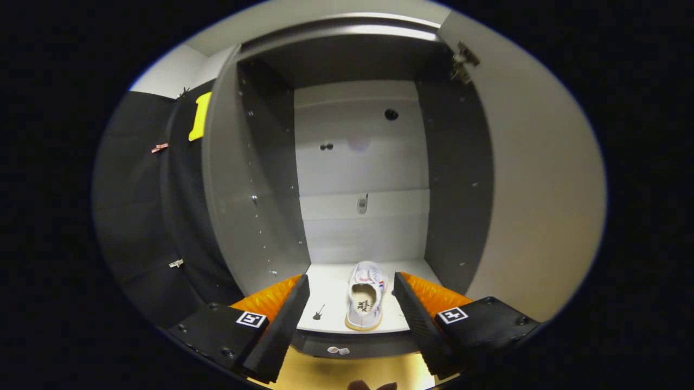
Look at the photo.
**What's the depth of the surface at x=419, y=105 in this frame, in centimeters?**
approx. 38.4 cm

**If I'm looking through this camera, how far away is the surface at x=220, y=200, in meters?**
approx. 0.172 m

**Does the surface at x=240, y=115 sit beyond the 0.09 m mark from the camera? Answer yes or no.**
yes

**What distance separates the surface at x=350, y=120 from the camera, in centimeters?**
approx. 41.2 cm

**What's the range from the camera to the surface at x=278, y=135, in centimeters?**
approx. 33.2 cm

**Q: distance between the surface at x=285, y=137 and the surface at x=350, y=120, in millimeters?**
approx. 171 mm

